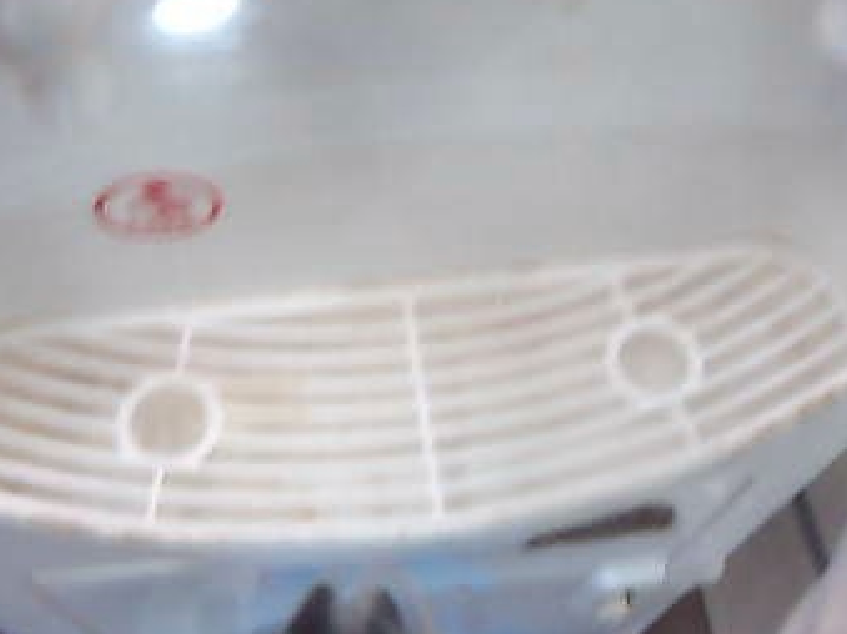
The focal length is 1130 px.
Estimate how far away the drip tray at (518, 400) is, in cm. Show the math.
Physical size ≈ 6.3 cm
Edge pixels: (373, 288), (402, 541)
Size in pixels = √((402 - 373)² + (541 - 288)²) = 255 px
Depth = focal length · physical size / size in pixels = 1130 · 6.3 / 255 = 27.9 cm
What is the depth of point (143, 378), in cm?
27.9
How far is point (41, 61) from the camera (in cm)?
12.4
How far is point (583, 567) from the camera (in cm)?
45.7
